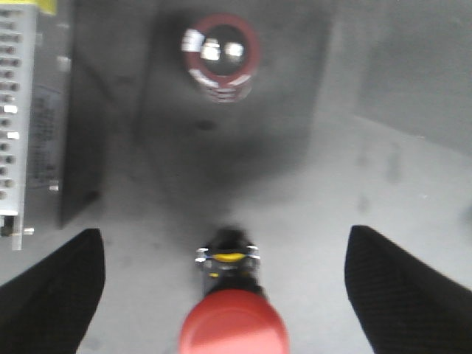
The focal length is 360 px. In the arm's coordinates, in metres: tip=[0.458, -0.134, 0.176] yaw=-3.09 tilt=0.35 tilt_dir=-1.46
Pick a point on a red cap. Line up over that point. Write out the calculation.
Red cap: pixel (233, 321)
Where the gripper would land: (226, 210)
Error right in the image ≈ 0.003 m
Error up in the image ≈ -0.025 m
Image right, in the arm's axes = (cos(yaw), sin(yaw)) = (cos(-3.09), sin(-3.09)) = (-0.999, -0.052)
Image up, in the arm's axes = (-sin(yaw), cos(yaw)) = (0.052, -0.999)
Move = error right × image right + error up × image up = 0.003 × (-0.999, -0.052) + (-0.025) × (0.052, -0.999) = (-0.004, 0.025) m
Target = tip + move = (0.458, -0.134) + (-0.004, 0.025) = (0.454, -0.109) m
Length of the move = √((-0.004)² + 0.025²) = 0.025 m
Lined up to begin with (within 0.02 m)? 0.025 ≥ 0.02, so no
